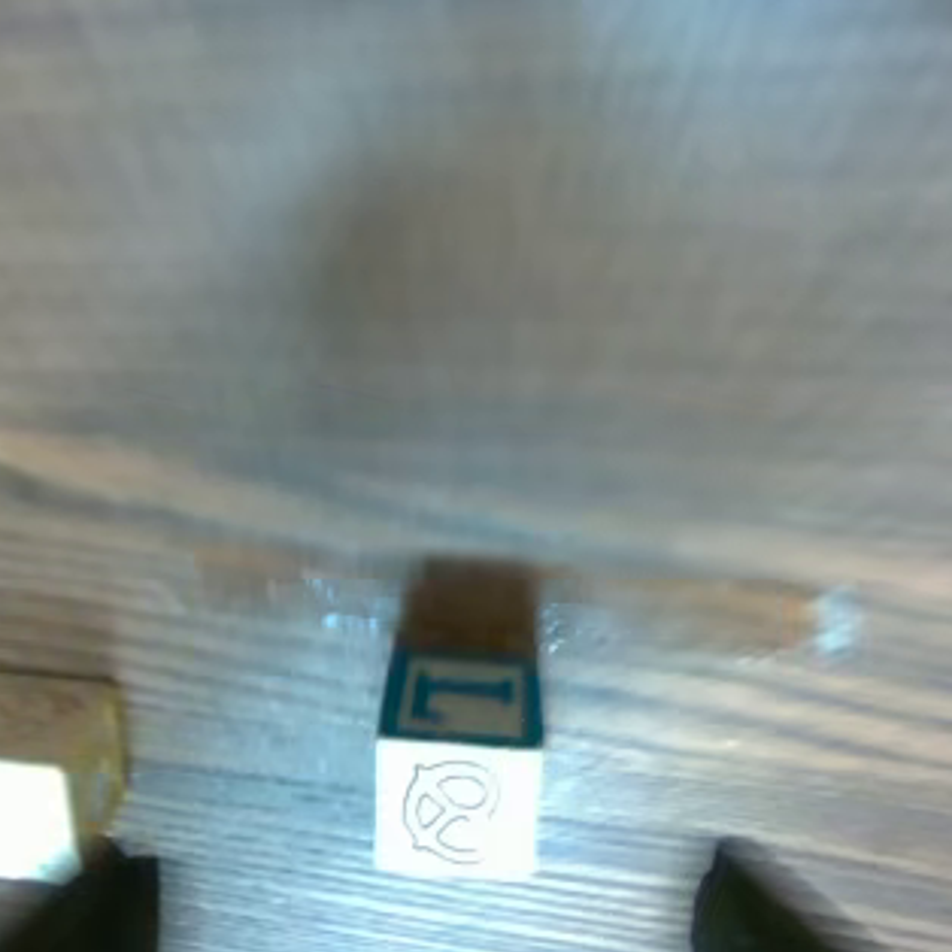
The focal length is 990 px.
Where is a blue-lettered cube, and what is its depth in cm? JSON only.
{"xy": [459, 741], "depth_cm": 17.0}
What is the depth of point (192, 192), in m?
0.17
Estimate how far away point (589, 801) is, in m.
0.21
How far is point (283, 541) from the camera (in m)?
0.19
